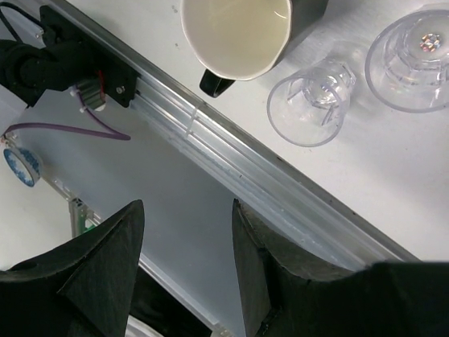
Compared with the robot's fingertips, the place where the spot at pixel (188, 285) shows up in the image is lower.
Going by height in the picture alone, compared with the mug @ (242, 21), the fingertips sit lower.
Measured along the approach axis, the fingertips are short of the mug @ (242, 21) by 14.7 cm.
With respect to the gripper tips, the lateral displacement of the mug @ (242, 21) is 3.7 cm right.
